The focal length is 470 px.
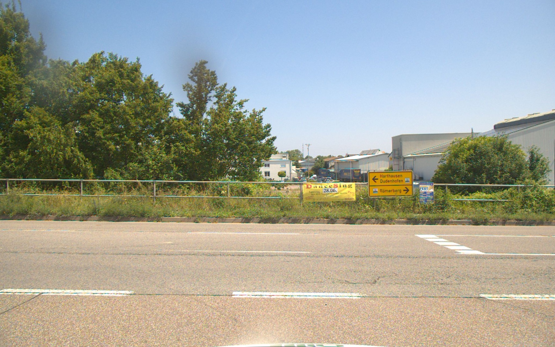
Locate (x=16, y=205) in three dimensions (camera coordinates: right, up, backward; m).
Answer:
(-9.15, -1.13, -16.08)

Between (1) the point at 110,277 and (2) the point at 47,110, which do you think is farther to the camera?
(2) the point at 47,110

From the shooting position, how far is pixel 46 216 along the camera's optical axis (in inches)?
629

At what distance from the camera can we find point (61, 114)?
23.2 m

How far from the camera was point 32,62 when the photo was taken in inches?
922

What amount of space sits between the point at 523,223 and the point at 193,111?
1462 centimetres

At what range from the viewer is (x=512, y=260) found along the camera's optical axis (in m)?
8.50

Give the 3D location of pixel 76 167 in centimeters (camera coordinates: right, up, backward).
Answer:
(-908, 13, -2063)

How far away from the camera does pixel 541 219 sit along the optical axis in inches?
639

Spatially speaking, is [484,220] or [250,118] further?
[250,118]

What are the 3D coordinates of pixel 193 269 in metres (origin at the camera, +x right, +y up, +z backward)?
(-1.40, -1.49, -7.35)

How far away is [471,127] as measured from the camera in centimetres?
6077

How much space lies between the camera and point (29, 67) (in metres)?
23.4

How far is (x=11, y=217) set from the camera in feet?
52.4

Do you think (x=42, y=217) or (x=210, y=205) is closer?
(x=42, y=217)

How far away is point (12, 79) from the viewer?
21.4 metres

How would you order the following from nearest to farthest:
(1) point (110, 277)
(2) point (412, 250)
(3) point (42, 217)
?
(1) point (110, 277), (2) point (412, 250), (3) point (42, 217)

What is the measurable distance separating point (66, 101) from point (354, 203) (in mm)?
16390

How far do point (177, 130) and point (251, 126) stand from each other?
375 centimetres

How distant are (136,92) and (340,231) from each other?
47.0ft

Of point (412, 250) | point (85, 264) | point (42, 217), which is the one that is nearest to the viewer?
point (85, 264)

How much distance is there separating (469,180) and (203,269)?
27.1 meters

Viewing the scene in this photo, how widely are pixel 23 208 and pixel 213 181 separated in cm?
686
